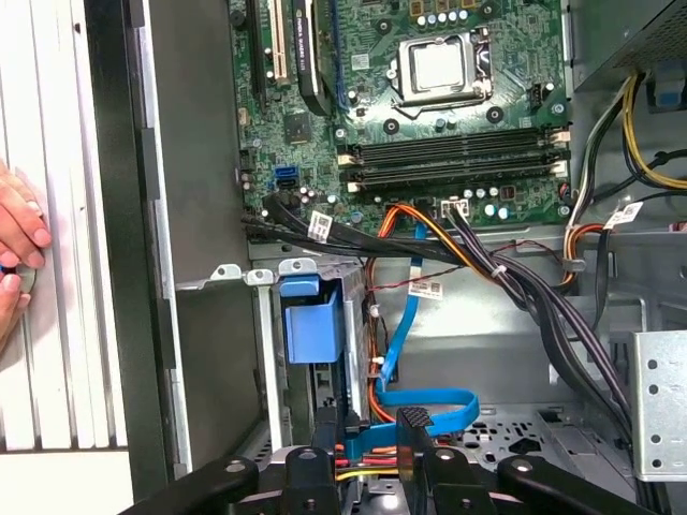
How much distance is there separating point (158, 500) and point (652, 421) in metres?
0.182

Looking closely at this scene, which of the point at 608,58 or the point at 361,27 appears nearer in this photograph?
the point at 608,58

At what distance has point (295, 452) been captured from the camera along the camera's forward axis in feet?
0.393

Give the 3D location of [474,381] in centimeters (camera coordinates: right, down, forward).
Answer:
(10.7, 9.4, 34.0)

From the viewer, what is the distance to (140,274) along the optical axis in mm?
186

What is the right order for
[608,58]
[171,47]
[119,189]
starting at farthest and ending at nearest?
[608,58] > [171,47] > [119,189]

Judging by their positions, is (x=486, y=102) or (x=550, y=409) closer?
(x=486, y=102)

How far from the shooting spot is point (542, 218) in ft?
1.014

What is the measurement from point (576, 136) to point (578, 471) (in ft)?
0.740

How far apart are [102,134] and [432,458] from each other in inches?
7.24

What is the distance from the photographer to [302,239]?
27.4 cm

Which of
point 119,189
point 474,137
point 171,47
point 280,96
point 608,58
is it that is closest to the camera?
point 119,189

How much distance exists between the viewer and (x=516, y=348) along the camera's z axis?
1.094 ft

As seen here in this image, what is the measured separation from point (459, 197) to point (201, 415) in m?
0.225

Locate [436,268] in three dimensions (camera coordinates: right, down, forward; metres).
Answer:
(0.067, 0.004, 0.300)

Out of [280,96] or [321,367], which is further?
[280,96]

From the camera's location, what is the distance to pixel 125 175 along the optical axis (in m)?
0.185

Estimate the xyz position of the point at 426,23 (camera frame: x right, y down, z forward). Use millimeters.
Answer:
(63, -178, 312)

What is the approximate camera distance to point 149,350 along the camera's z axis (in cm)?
18.8

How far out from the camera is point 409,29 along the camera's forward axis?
0.316 metres

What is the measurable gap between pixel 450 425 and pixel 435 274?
4.26 inches

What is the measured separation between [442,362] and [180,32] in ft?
0.957

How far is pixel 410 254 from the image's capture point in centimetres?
27.2
